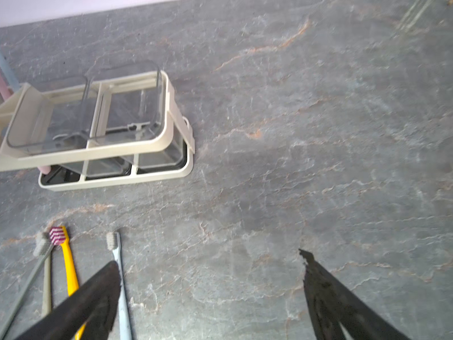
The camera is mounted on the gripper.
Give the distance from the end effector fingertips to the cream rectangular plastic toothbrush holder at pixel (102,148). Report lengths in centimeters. 14.8cm
